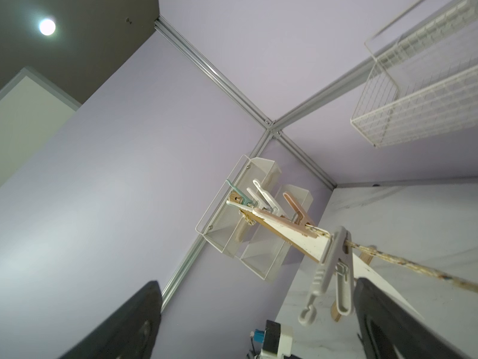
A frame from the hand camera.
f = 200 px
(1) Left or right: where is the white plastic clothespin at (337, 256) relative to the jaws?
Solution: right
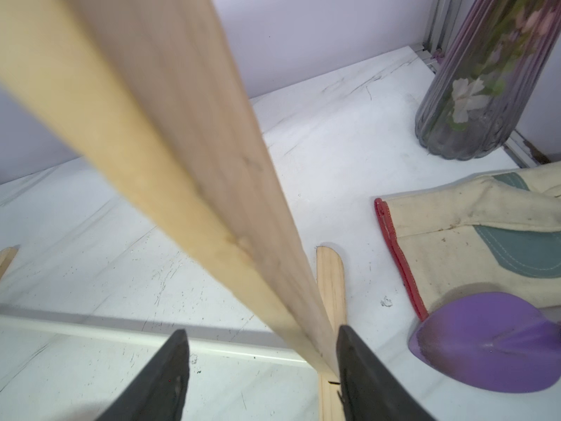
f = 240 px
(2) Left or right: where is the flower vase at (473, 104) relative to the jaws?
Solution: right
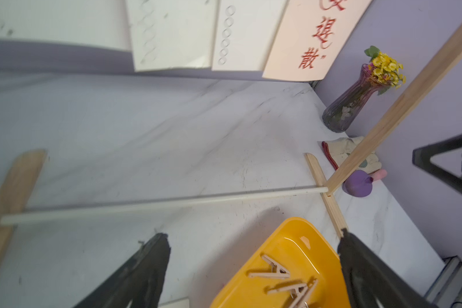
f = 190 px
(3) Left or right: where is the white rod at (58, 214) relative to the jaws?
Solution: left
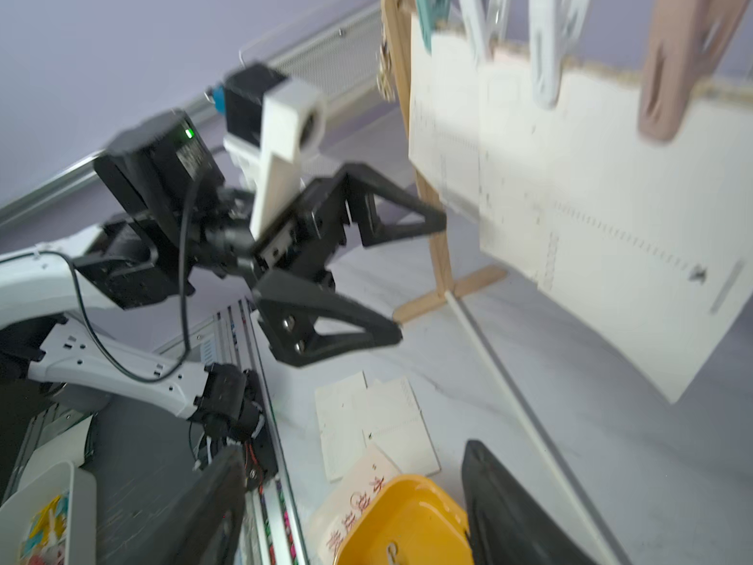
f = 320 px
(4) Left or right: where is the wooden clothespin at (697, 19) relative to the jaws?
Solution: right
